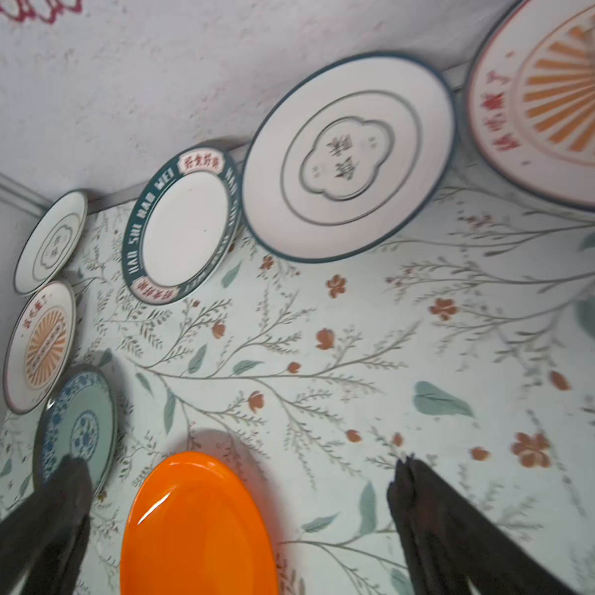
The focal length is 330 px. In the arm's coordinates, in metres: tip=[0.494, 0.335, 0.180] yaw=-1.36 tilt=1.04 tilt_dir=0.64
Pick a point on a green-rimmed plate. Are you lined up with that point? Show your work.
Green-rimmed plate: at (183, 219)
Spot straight below the gripper: (385, 464)
Offset right in the image ~ -0.181 m
Offset up in the image ~ 0.239 m
Image right, in the arm's axes = (cos(yaw), sin(yaw)) = (cos(-1.36), sin(-1.36)) = (0.209, -0.978)
Image up, in the arm's axes = (-sin(yaw), cos(yaw)) = (0.978, 0.209)
Move = offset right * image right + offset up * image up = -0.181 * (0.209, -0.978) + 0.239 * (0.978, 0.209) = (0.196, 0.227) m
New position = tip + move = (0.494, 0.335) + (0.196, 0.227) = (0.690, 0.562) m
Distance to move = sqrt(0.196**2 + 0.227**2) = 0.300 m
Lined up (within 0.02 m)? 0.300 >= 0.02, so no
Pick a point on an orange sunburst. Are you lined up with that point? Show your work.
Orange sunburst: at (563, 114)
Spot straight below the gripper: (385, 464)
Offset right in the image ~ 0.141 m
Offset up in the image ~ 0.181 m
Image right, in the arm's axes = (cos(yaw), sin(yaw)) = (cos(-1.36), sin(-1.36)) = (0.209, -0.978)
Image up, in the arm's axes = (-sin(yaw), cos(yaw)) = (0.978, 0.209)
Move = offset right * image right + offset up * image up = 0.141 * (0.209, -0.978) + 0.181 * (0.978, 0.209) = (0.206, -0.100) m
New position = tip + move = (0.494, 0.335) + (0.206, -0.100) = (0.700, 0.235) m
Distance to move = sqrt(0.206**2 + (-0.100)**2) = 0.229 m
Lined up (within 0.02 m)? 0.229 >= 0.02, so no
